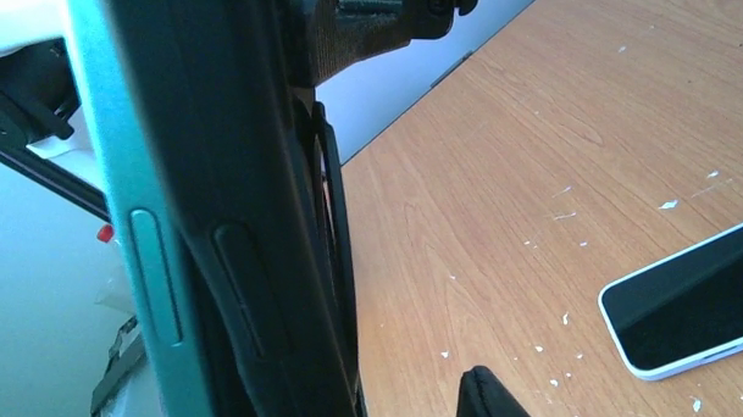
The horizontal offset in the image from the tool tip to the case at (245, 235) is 0.017 meters left.
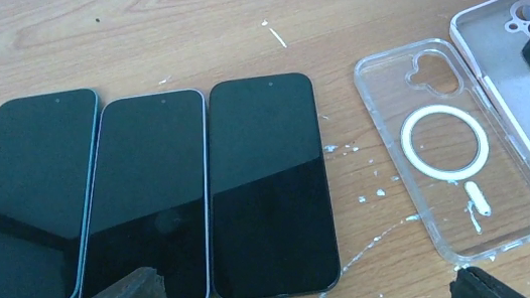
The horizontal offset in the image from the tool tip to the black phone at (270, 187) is 0.022 meters left.
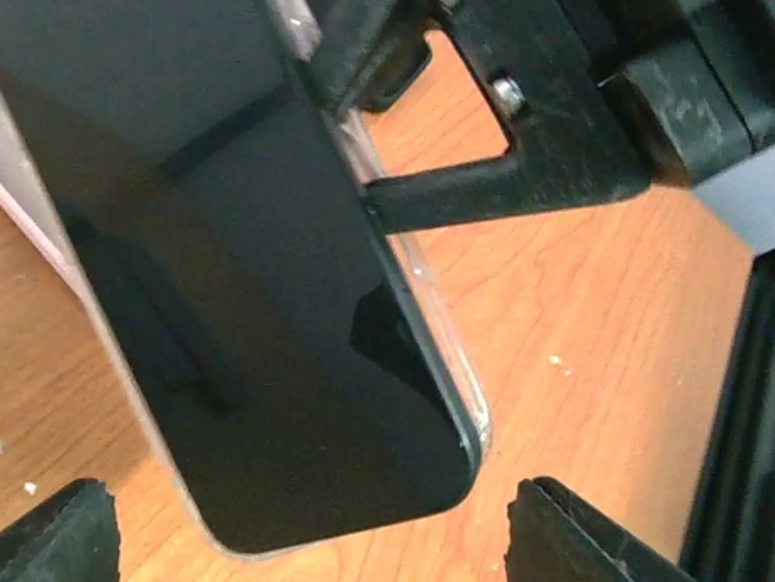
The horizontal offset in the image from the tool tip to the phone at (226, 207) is 0.018 meters left.
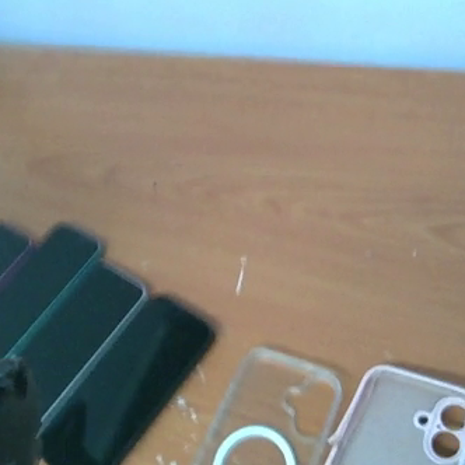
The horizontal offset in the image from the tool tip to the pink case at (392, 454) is 0.082 meters right.
